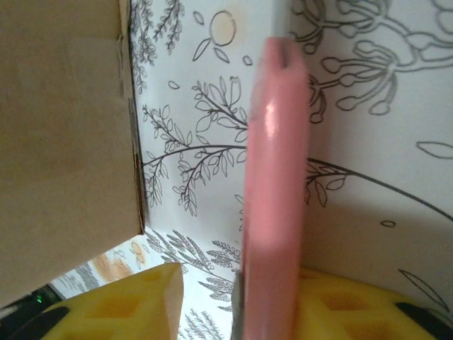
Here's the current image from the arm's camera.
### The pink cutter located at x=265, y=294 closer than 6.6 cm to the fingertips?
yes

